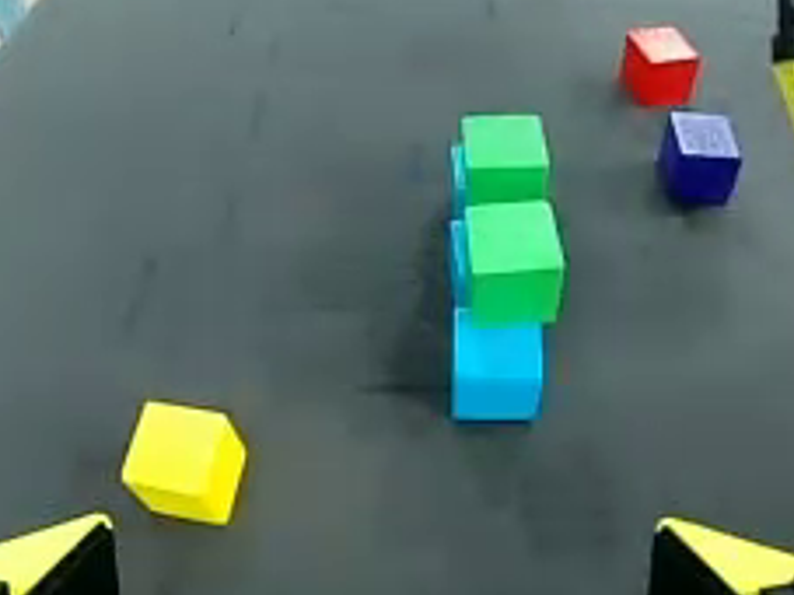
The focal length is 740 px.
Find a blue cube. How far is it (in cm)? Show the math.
Pixel: (498, 358)
Edges: (452, 365), (540, 365)
Size in the image = 540 - 452 = 88 px
Actual size ~ 3.0 cm
Depth = focal length * actual size / size in the image = 740 * 3.0 / 88 = 25.2 cm
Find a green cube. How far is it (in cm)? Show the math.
Pixel: (512, 253)
Edges: (513, 206), (519, 325)
Size in the image = sqrt((519 - 513)**2 + (325 - 206)**2) = 119 px
Actual size ~ 4.0 cm
Depth = focal length * actual size / size in the image = 740 * 4.0 / 119 = 24.9 cm
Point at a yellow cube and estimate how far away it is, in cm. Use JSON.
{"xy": [187, 453], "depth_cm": 23.2}
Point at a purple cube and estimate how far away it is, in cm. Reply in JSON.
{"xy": [701, 159], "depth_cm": 30.4}
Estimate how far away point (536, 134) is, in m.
0.275
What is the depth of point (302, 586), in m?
0.229
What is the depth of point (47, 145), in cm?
39.2
